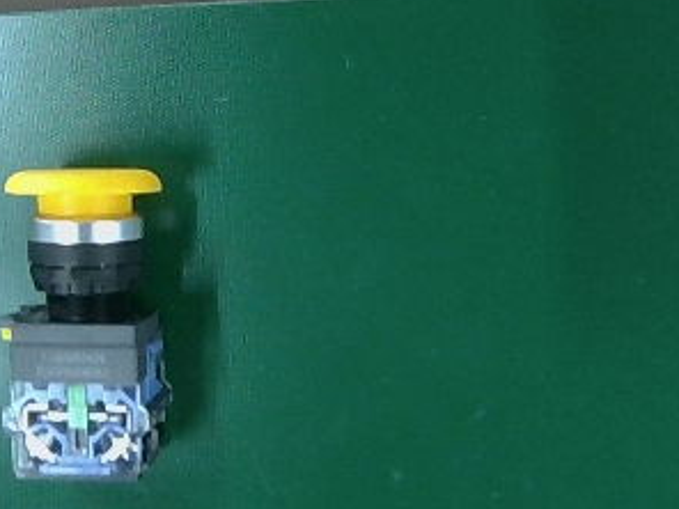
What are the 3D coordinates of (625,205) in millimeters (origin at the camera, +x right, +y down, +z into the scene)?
(78, -13, 290)

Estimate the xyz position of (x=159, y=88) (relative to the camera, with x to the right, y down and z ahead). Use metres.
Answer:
(-0.049, -0.046, 0.295)

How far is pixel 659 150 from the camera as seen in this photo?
0.288 meters

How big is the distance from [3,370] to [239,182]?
0.085 meters

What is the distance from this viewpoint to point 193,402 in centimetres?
29.8

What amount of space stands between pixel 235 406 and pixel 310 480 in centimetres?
2.9

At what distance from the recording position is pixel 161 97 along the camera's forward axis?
0.968 feet

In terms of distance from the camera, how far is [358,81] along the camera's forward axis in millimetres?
291

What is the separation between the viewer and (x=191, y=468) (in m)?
0.298

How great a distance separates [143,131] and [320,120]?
0.049 metres

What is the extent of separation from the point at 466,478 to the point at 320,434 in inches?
1.66

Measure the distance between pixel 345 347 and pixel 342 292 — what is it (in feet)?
0.050

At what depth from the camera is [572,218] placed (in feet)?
0.954

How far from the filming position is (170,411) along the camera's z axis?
299mm

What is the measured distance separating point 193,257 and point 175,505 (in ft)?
0.227

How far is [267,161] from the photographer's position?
295 millimetres

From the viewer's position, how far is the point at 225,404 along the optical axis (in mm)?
298

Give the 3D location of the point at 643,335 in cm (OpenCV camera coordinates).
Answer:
(8.3, 2.2, 29.0)
